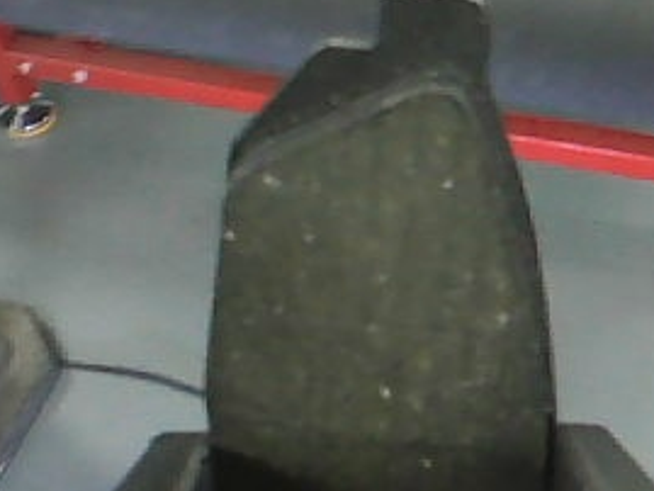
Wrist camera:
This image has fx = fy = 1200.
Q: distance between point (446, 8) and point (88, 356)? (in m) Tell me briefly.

Going straight from point (446, 8) to point (88, 356) covers 1.41 m.

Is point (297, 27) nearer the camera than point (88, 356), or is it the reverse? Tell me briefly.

Between point (88, 356) and point (297, 27), the nearer to the camera turns out to be point (297, 27).

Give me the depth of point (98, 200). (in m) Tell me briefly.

The distance from the camera to point (98, 200) is 1.67 m.

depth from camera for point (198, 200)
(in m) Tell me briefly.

Point (198, 200) sits 1.65 m from the camera.

